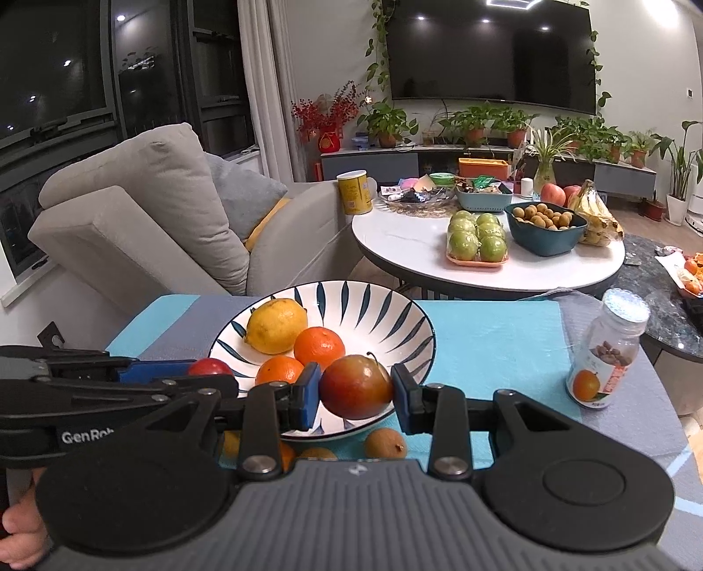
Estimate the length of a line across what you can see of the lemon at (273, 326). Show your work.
True size ≈ 5.5 cm
Edge pixels: (258, 351), (292, 299)
Size in pixels = √((292 − 258)² + (351 − 299)²) = 62 px
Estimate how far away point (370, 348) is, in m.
0.285
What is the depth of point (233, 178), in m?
0.710
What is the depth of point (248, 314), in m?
0.300
